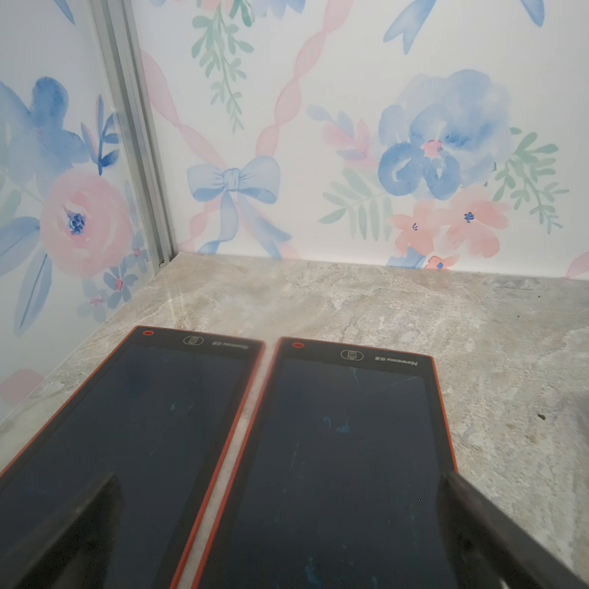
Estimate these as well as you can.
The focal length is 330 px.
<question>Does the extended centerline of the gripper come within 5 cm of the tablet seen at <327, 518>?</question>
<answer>No</answer>
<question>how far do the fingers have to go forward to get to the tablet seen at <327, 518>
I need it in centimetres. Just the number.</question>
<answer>5.6</answer>
